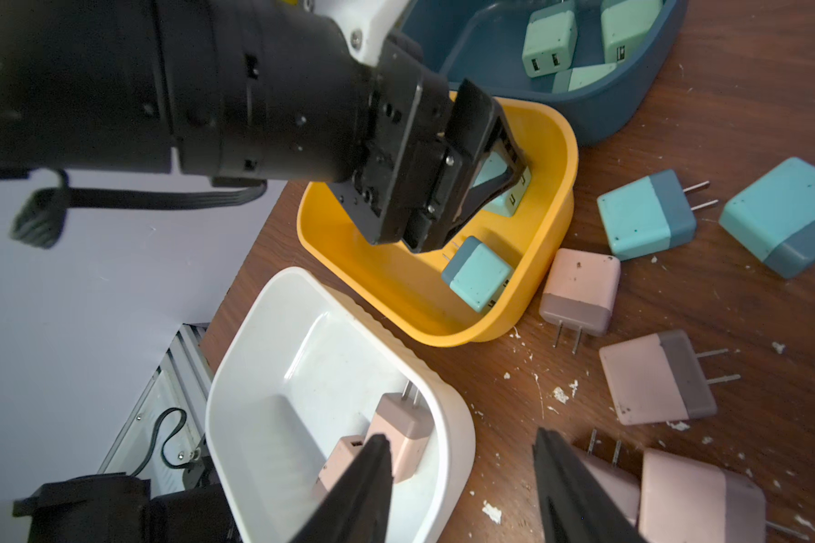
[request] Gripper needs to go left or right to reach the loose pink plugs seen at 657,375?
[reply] right
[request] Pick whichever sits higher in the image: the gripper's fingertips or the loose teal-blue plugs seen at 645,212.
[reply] the loose teal-blue plugs seen at 645,212
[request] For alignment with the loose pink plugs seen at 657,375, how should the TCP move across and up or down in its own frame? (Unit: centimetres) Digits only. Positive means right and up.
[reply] (+10.9, -3.0)
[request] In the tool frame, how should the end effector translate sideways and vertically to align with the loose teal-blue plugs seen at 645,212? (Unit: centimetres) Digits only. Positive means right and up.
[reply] (+12.0, +3.5)
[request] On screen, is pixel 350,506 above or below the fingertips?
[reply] below
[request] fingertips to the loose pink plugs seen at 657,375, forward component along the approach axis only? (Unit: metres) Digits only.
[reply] 0.064
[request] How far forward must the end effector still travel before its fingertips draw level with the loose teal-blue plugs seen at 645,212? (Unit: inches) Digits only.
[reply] 5.0
